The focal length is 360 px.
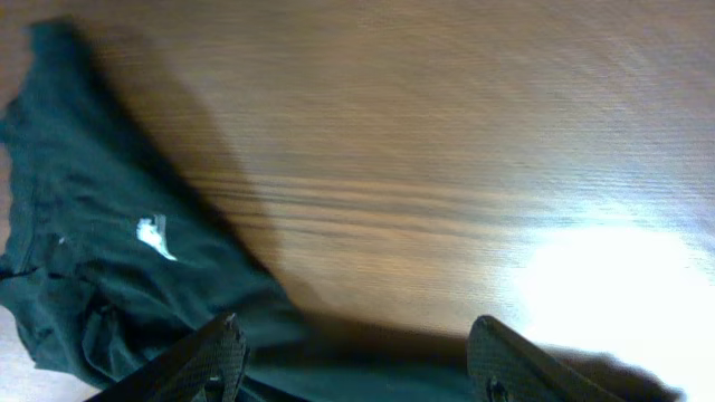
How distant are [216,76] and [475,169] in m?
0.15

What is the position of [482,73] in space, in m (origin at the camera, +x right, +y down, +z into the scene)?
(0.061, -0.061, 0.172)

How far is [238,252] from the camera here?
243 millimetres

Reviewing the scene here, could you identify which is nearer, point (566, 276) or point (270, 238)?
point (566, 276)

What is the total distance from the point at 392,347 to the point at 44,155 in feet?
0.90

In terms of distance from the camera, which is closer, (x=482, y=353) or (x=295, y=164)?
(x=482, y=353)

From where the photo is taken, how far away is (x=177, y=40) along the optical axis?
20.2 cm

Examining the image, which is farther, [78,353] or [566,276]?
[78,353]

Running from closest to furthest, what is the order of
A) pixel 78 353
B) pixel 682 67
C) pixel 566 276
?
pixel 682 67 < pixel 566 276 < pixel 78 353

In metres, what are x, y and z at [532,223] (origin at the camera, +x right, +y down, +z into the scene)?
(0.095, 0.013, 0.193)

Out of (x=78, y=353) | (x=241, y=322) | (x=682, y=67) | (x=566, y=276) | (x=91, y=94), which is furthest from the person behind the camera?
(x=78, y=353)

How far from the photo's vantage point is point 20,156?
256 millimetres

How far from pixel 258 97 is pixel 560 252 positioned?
18.6 cm

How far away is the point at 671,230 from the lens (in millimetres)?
177

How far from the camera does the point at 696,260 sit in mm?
180

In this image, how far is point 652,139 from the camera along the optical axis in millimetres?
165

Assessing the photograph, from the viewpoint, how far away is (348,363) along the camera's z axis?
0.26m

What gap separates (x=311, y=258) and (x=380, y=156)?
8.3cm

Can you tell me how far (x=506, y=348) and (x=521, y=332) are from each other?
0.17 meters

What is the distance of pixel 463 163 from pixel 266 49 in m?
0.12

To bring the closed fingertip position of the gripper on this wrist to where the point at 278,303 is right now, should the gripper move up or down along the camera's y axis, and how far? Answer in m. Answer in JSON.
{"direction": "down", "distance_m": 0.037}

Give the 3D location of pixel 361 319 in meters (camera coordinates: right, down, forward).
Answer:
(0.005, 0.080, 0.243)

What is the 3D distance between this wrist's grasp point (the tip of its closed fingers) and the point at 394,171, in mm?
119

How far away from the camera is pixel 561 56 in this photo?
16.2 cm

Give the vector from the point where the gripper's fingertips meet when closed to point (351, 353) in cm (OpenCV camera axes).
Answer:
(-0.2, 7.4, 16.1)

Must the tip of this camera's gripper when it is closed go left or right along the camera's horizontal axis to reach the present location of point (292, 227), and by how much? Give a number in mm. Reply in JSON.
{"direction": "left", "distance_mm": 39}

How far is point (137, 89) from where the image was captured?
8.64 inches
